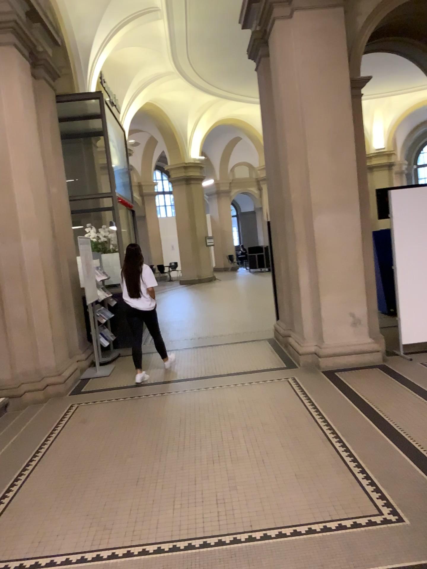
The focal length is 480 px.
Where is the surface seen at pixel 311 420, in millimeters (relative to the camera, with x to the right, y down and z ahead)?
(801, 1134, 3930)

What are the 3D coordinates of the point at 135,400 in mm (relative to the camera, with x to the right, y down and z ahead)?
(-808, 1204, 4883)

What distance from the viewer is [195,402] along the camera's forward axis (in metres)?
4.62

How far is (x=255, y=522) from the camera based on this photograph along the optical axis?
262 centimetres

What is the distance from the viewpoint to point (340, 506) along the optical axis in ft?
8.78

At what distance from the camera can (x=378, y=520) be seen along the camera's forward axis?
2.52 metres

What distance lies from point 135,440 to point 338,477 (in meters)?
1.69

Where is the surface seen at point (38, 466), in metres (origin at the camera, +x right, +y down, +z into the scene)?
(-1.33, 1.39, 3.59)

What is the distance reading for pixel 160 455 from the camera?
11.7 ft

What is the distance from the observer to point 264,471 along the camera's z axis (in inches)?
124

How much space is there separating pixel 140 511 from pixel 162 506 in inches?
5.3

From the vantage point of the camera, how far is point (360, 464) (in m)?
3.11

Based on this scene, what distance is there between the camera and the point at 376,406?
4.04 m

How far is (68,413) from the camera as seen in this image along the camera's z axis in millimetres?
4707

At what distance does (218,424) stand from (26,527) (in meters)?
1.69
